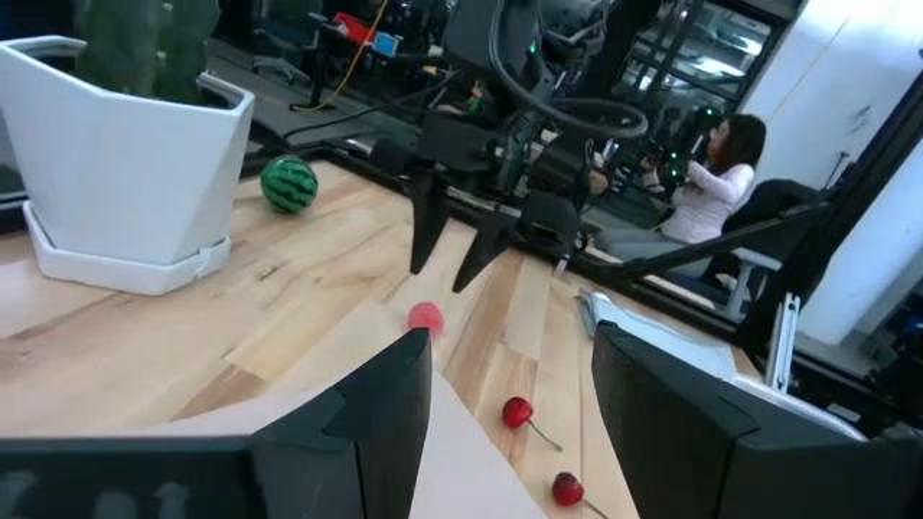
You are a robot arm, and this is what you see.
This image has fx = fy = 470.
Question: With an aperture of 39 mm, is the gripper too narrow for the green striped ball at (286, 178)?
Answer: yes

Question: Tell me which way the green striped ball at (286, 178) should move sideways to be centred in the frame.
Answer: right

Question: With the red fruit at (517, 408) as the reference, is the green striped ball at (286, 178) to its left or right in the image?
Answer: left

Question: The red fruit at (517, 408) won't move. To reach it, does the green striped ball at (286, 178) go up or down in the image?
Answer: down

